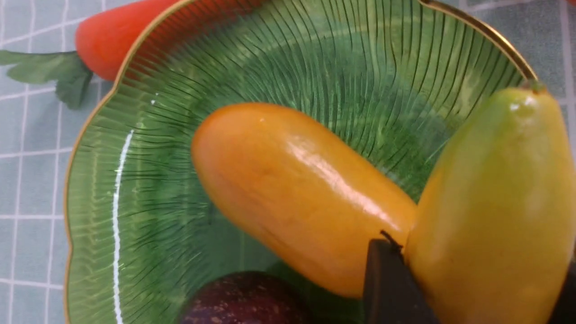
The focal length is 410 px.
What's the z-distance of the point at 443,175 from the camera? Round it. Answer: approx. 0.10 m
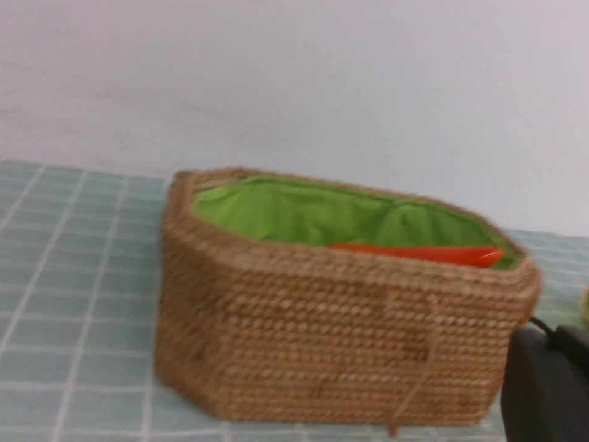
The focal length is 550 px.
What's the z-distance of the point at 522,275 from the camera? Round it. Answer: approx. 0.36 m
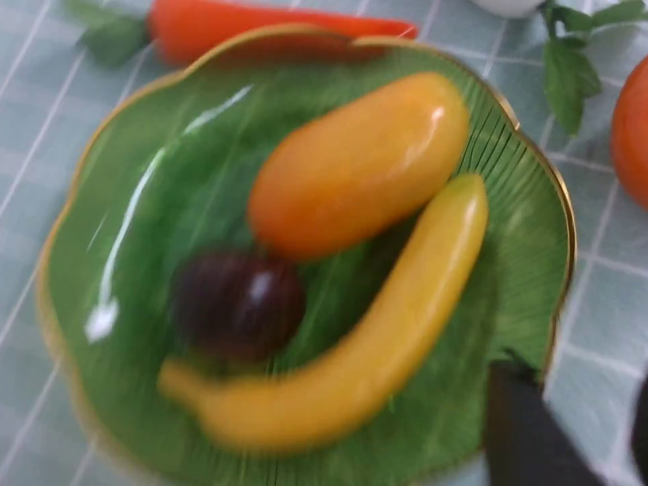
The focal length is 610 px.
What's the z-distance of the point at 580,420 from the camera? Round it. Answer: approx. 0.30 m
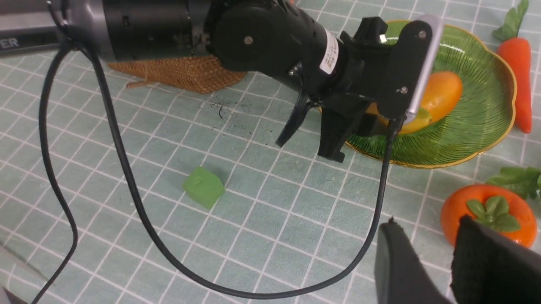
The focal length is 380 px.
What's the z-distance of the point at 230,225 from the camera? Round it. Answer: approx. 0.48 m
